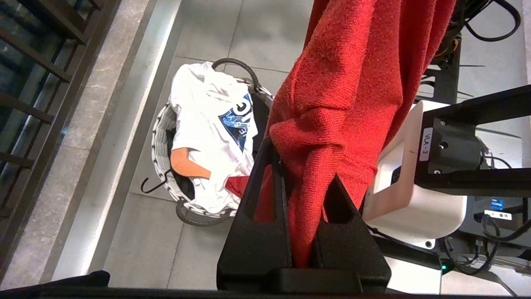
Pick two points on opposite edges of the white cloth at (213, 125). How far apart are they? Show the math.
Physical size ~ 38.7 cm
Edges: (210, 62), (218, 212)
Apparent size = sqrt((218 - 210)**2 + (212 - 62)**2) = 150 px
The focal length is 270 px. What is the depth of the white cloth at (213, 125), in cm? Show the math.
Depth = focal length * physical size / apparent size = 270 * 38.7 / 150 = 69.7 cm
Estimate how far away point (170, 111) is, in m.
0.733
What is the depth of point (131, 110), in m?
0.987
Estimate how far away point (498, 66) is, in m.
1.113
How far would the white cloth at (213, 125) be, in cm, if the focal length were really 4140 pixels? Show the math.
Depth = focal length * physical size / apparent size = 4140 * 38.7 / 150 = 1068.1 cm
